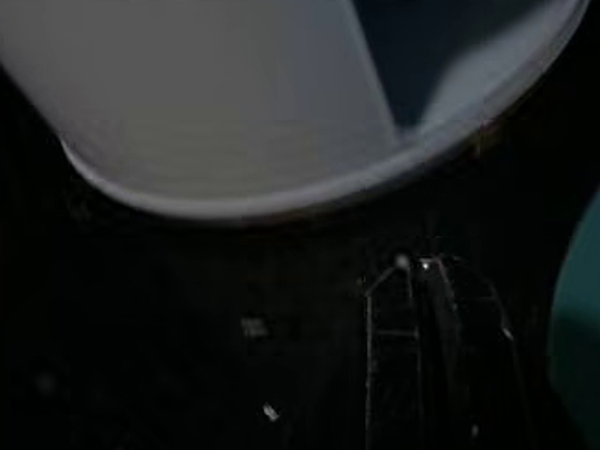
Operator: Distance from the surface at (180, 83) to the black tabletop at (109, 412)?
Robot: ~4.2 inches
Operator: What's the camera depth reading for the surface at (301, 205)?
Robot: ~10.0 inches
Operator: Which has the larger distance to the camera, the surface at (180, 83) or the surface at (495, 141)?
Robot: the surface at (495, 141)
